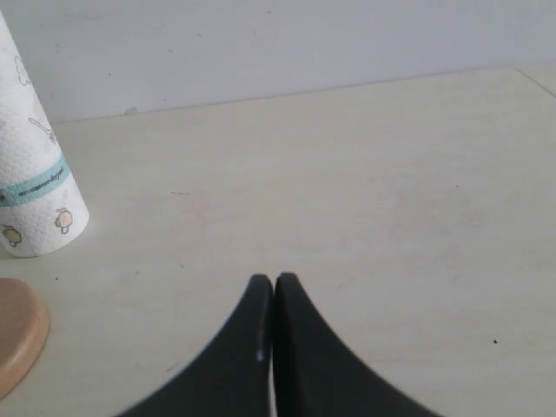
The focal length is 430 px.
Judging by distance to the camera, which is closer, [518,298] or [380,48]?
[518,298]

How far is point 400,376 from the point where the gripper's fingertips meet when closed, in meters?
0.194

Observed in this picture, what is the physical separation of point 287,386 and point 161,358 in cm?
25.7

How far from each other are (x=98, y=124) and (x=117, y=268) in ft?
1.123

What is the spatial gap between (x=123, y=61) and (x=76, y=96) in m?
0.098

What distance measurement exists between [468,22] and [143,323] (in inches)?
23.11

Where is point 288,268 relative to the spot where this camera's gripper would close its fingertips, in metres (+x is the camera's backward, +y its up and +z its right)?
(-0.244, -0.034, 0.011)

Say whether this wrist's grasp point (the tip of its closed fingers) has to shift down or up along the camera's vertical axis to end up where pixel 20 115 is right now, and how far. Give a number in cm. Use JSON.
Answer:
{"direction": "up", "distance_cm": 9.5}

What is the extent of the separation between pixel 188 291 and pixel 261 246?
7.5cm

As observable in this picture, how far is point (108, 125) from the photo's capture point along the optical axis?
0.653 meters

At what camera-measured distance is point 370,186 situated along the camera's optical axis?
1.463 ft

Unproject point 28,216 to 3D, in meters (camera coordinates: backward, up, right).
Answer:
(-0.395, -0.023, -0.227)

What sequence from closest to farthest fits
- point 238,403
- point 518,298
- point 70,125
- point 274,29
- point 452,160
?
1. point 238,403
2. point 518,298
3. point 452,160
4. point 274,29
5. point 70,125

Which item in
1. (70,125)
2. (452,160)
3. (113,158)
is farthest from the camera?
(70,125)

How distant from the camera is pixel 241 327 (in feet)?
0.285

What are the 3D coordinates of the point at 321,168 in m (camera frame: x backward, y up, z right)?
(-0.486, 0.026, 0.051)

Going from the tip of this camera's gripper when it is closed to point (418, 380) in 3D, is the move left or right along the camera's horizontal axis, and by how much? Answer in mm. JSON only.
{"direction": "right", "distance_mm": 90}

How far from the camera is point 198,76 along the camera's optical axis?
646 mm

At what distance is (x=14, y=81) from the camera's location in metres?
0.357

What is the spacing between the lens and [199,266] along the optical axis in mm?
378

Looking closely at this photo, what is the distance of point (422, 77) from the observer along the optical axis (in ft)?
2.169

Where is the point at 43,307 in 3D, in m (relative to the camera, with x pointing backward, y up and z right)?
(-0.343, -0.093, -0.185)

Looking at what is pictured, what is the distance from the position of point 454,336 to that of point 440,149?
0.251 metres

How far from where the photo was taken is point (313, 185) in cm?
46.0

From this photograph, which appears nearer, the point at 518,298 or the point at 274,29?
the point at 518,298

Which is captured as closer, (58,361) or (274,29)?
(58,361)

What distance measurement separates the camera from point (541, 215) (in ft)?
1.251
